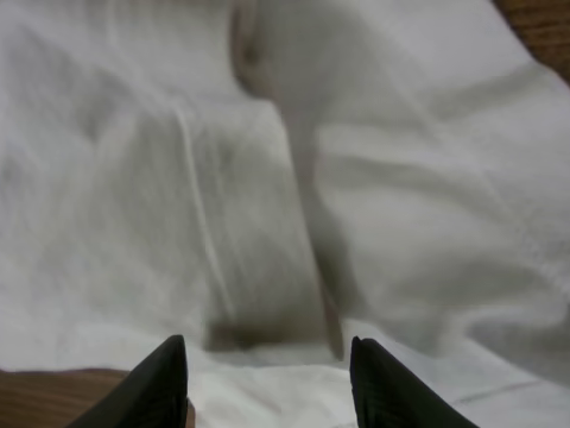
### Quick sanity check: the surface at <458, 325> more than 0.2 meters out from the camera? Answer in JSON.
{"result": false}

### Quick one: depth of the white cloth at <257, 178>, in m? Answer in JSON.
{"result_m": 0.097}

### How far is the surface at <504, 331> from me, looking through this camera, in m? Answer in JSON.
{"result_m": 0.101}

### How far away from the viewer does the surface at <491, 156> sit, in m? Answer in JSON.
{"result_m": 0.089}

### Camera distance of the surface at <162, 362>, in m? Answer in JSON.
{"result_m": 0.075}

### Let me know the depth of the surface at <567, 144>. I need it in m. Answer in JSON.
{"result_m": 0.087}

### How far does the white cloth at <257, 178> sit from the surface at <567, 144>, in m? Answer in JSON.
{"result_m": 0.072}

